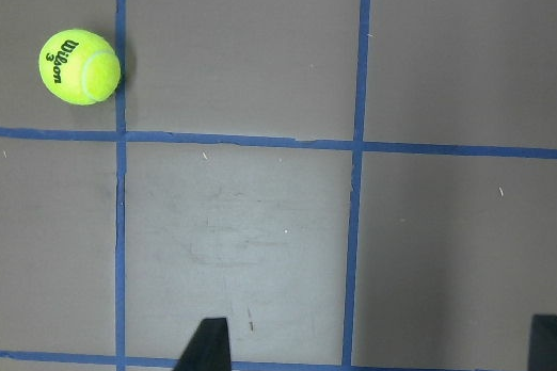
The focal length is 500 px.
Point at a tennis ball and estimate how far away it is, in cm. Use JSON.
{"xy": [81, 66], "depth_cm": 44.0}
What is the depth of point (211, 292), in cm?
52.0
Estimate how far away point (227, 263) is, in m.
0.52
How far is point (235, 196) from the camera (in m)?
0.51
